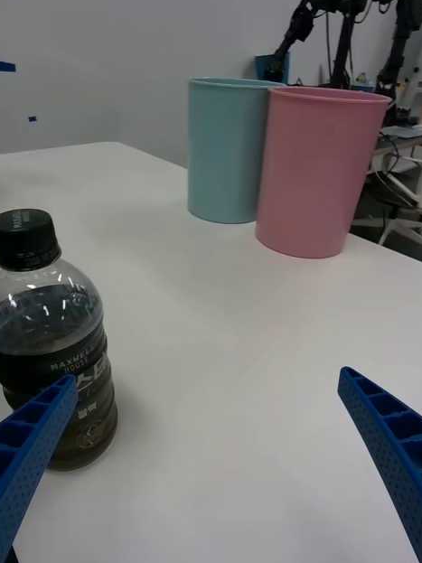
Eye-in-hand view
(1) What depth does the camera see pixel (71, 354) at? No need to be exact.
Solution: Approximately 196 mm.
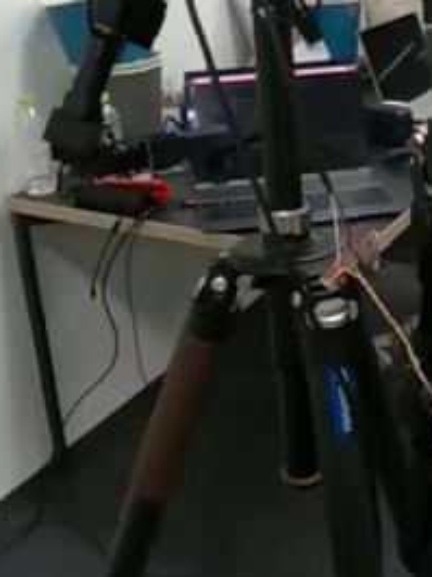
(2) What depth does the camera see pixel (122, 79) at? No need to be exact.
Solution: Approximately 1727 mm.
